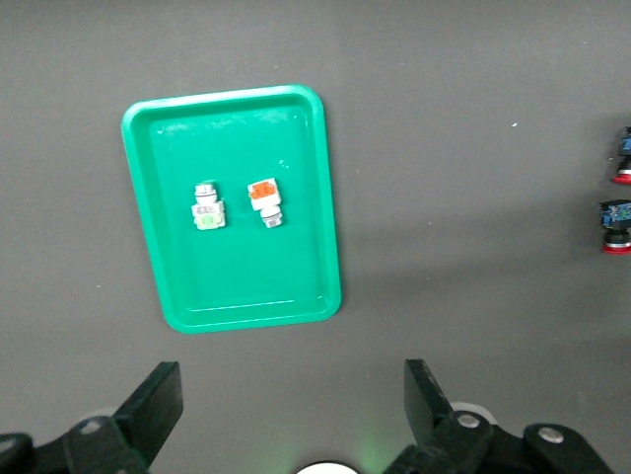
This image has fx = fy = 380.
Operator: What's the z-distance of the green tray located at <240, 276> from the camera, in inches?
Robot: Roughly 22.6 inches.
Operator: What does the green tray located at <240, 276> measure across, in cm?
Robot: Roughly 26.2 centimetres.
